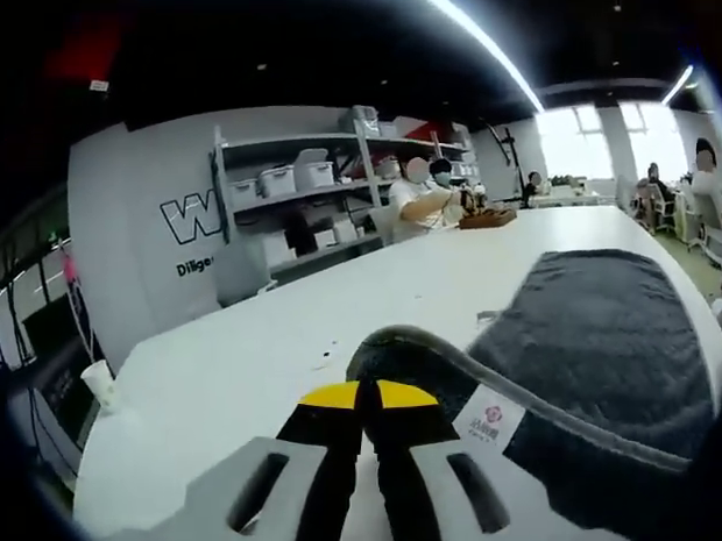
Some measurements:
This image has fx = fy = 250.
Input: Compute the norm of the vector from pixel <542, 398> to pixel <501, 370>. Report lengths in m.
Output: around 0.059 m
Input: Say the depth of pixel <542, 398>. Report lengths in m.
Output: around 0.148 m
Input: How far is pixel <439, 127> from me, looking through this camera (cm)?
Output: around 414.3 cm
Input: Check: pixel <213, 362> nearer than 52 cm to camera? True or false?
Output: true
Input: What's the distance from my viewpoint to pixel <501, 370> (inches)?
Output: around 8.0 in
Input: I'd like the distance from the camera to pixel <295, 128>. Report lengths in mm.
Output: around 2591 mm
